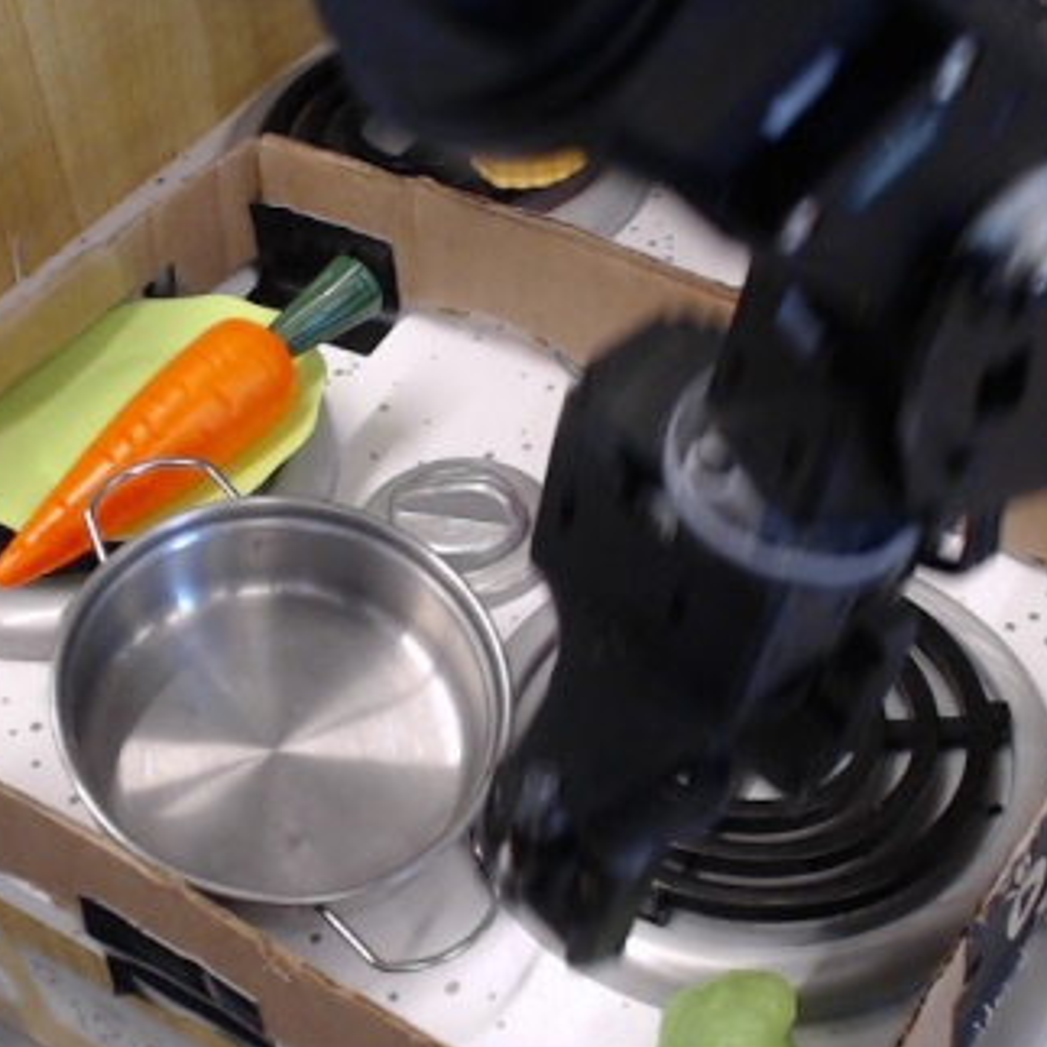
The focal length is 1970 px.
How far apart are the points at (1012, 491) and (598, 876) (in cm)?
9.0
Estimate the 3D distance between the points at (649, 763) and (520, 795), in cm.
2.2
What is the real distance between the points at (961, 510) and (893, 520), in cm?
1.4
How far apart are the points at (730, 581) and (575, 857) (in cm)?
5.3
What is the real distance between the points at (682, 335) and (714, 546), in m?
0.040
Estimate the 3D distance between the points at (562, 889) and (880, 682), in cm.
7.3
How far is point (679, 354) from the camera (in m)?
0.298
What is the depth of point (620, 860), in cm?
31.1
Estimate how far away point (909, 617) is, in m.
0.348
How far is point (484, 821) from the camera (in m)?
0.328
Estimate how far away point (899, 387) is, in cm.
25.0
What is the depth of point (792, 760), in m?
0.375
